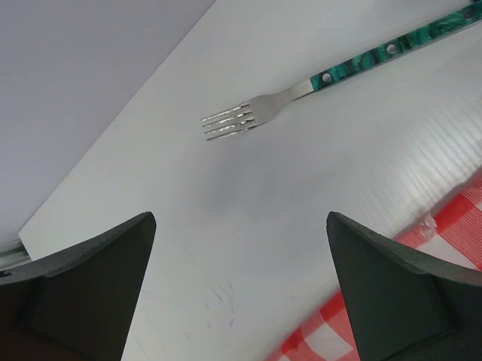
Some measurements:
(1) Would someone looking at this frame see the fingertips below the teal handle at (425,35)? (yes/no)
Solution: Yes.
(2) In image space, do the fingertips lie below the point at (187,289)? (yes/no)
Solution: No.
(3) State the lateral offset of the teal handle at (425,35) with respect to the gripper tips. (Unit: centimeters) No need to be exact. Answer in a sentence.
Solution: Measured sideways from the fingers, the position of the teal handle at (425,35) is 13 cm right.
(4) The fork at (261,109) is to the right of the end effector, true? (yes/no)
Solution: yes
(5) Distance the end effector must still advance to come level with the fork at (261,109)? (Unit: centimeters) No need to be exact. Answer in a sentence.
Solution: Measured along the approach axis, the fingertips are short of the fork at (261,109) by 13 cm.
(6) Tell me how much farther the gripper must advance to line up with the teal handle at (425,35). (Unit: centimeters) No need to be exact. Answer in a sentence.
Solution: The forward offset of the teal handle at (425,35) from the gripper's fingertips along the approach axis is 12 cm.
